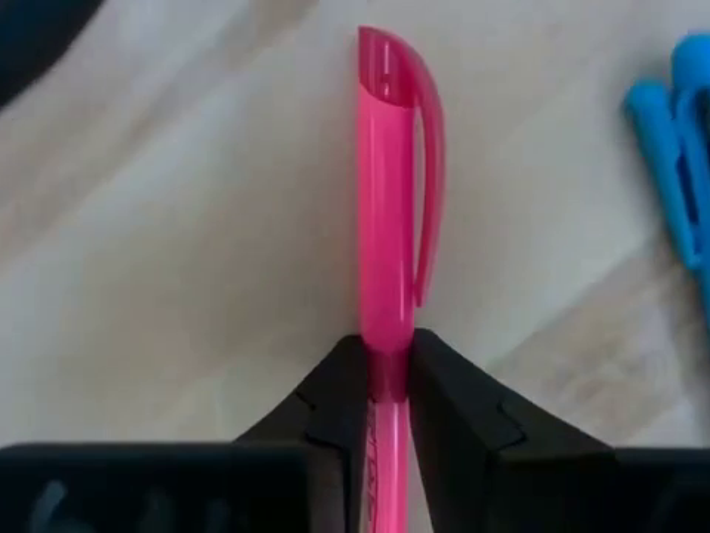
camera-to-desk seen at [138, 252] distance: 92 mm
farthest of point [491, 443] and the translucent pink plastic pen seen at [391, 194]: The translucent pink plastic pen seen at [391, 194]
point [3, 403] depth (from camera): 94 mm
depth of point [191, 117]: 88 mm
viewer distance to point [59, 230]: 89 mm
